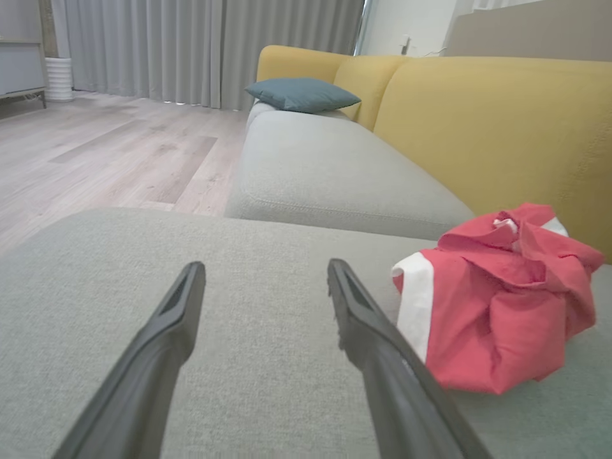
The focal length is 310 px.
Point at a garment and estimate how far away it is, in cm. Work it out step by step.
Location: (500, 306)
Edges: (458, 225), (550, 373)
Size in the image = sqrt((550 - 458)**2 + (373 - 225)**2) = 174 px
Physical size ~ 12.7 cm
Distance = focal length * physical size / size in the image = 310 * 12.7 / 174 = 22.6 cm
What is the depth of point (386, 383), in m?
0.066
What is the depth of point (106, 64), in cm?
331.2
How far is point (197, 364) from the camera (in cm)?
23.0
